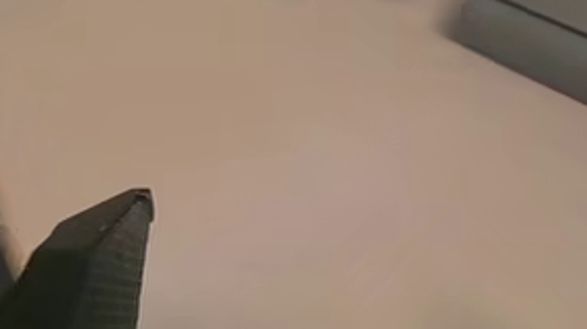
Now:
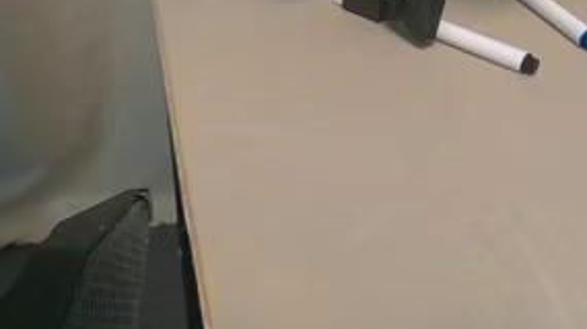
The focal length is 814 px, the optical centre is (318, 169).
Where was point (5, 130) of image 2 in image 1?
out of view
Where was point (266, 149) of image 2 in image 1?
[40, 86]
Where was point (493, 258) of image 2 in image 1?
[261, 141]
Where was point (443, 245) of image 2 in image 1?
[216, 139]
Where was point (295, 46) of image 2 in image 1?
out of view
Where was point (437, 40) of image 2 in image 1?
out of view
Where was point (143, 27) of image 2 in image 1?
out of view
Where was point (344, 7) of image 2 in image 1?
out of view
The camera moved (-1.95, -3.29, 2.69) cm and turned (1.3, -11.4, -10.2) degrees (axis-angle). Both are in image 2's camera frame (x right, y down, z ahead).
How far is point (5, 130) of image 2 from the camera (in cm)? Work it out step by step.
Same point in image 1: out of view, so can't triangulate
Estimated depth ≈ 128.5 cm
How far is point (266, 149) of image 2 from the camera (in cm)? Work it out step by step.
Same point in image 1: (40, 86)
Lens distortion: small
With the camera's turn undone = (40, 86) rotated by (-1.3, 11.4, 10.2) degrees = (227, 76)
Disparity in y = 76 − 149 = -73 px
Pixels from centre = 76 − 169 = -93 px
Depth = (focal length × move down − pixels from centre × move ahead) ÷ disparity = (814 × (-3.29) − (-93) × 2.69) ÷ (-73) = (-2678.06 − (-250.17)) ÷ (-73) = -2427.89 ÷ (-73) = 33.3 cm
